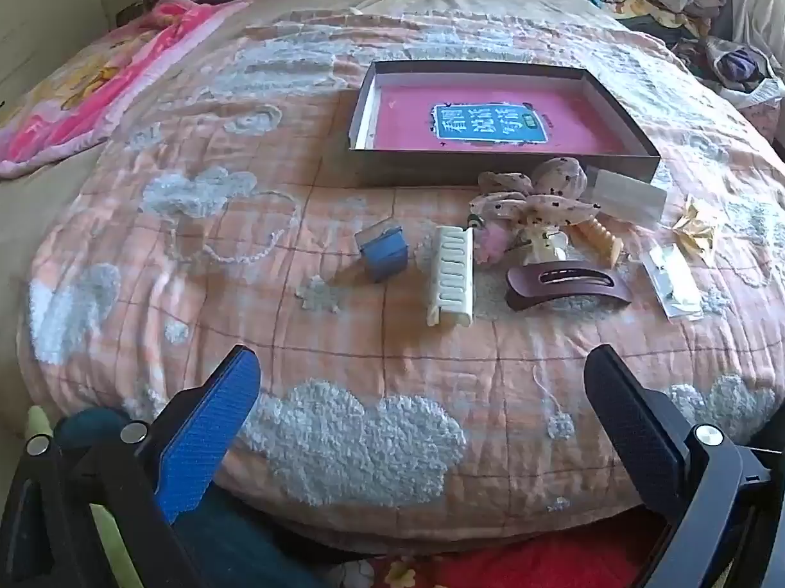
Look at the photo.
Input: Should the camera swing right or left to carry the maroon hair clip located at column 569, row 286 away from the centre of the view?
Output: left
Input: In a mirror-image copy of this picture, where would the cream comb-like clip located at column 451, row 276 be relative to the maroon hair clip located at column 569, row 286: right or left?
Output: right
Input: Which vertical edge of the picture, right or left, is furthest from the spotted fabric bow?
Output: left
